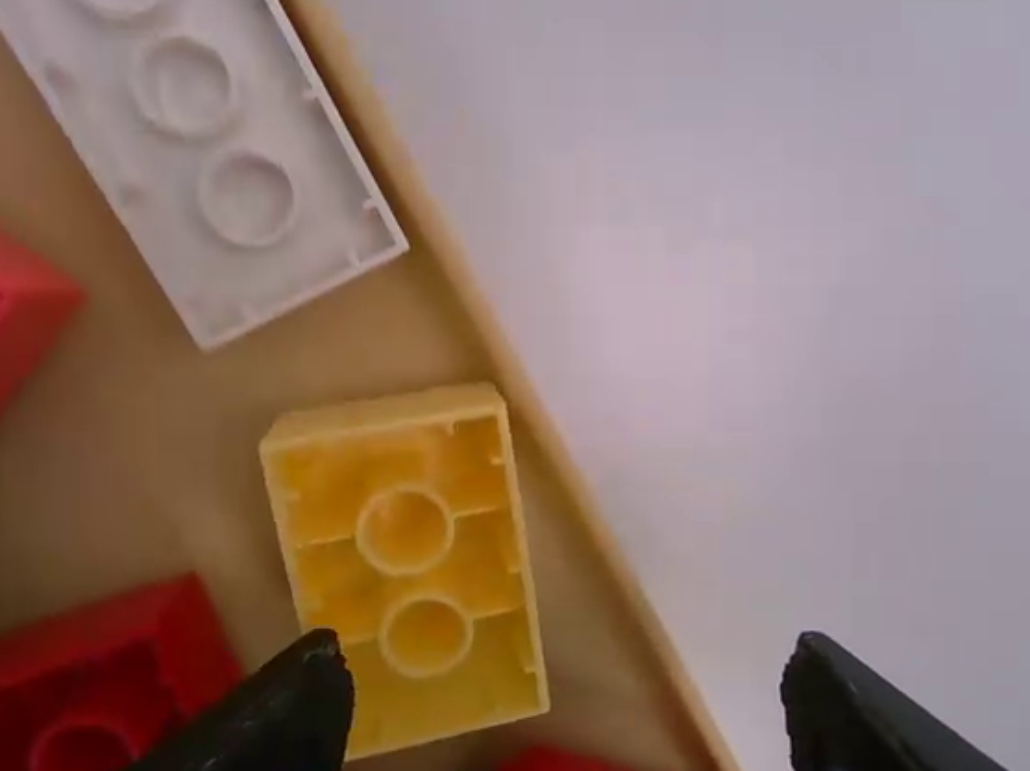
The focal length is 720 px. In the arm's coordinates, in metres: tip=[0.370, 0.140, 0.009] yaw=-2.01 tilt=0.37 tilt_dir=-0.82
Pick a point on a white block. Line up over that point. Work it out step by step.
White block: pixel (193, 146)
Where the gripper would land: (549, 623)
Gap right in the image ≈ -0.048 m
Gap up in the image ≈ 0.070 m
Image right, in the arm's axes = (cos(yaw), sin(yaw)) = (cos(-2.01), sin(-2.01)) = (-0.425, -0.905)
Image up, in the arm's axes = (-sin(yaw), cos(yaw)) = (0.905, -0.425)
Move = gap right × image right + gap up × image up = -0.048 × (-0.425, -0.905) + 0.070 × (0.905, -0.425) = (0.084, 0.014) m
New position = tip + move = (0.370, 0.140) + (0.084, 0.014) = (0.454, 0.154) m
Distance to move = √(0.084² + 0.014²) = 0.085 m
Lined up before the move (within 0.02 m)? 0.085 ≥ 0.02, so no
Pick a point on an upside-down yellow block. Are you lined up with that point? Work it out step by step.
Upside-down yellow block: pixel (411, 561)
Where the gripper would land: (549, 623)
Gap right in the image ≈ -0.020 m
Gap up in the image ≈ 0.013 m
Image right, in the arm's axes = (cos(yaw), sin(yaw)) = (cos(-2.01), sin(-2.01)) = (-0.425, -0.905)
Image up, in the arm's axes = (-sin(yaw), cos(yaw)) = (0.905, -0.425)
Move = gap right × image right + gap up × image up = -0.020 × (-0.425, -0.905) + 0.013 × (0.905, -0.425) = (0.020, 0.013) m
New position = tip + move = (0.370, 0.140) + (0.020, 0.013) = (0.390, 0.153) m
Distance to move = √(0.020² + 0.013²) = 0.024 m
Lined up (within 0.02 m)? 0.024 ≥ 0.02, so no
